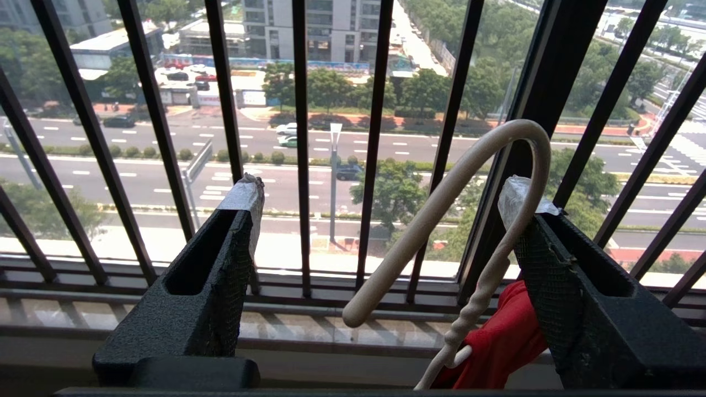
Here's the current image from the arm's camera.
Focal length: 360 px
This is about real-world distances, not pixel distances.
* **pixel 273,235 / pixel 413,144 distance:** 31.8 centimeters.
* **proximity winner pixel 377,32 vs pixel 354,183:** Pixel 377,32.
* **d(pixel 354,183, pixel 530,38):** 32.9 centimeters.
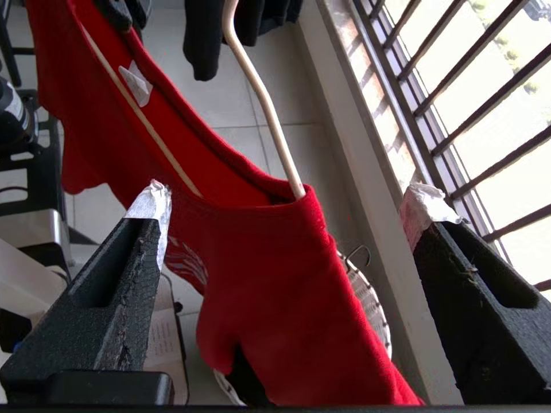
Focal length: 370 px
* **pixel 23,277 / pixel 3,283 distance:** 4.1 centimeters.
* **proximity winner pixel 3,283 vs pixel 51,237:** Pixel 3,283.
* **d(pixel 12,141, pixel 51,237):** 14.9 centimeters.
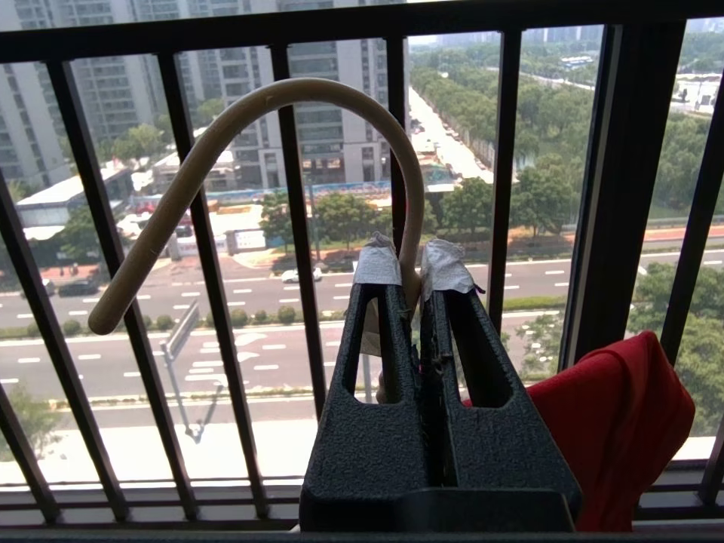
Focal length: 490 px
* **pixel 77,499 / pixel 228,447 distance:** 24.7 centimeters.
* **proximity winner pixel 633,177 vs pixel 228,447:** Pixel 633,177.
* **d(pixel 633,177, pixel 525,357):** 25.2 centimeters.
